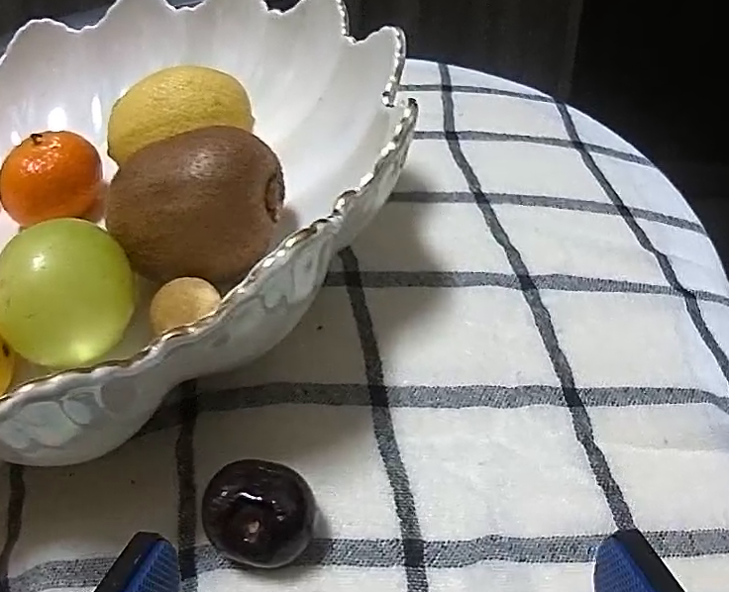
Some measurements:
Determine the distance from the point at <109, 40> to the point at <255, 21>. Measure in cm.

8.9 cm

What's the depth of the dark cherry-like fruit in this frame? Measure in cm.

13.9 cm

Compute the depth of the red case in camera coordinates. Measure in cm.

not visible

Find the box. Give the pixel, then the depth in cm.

not in the image

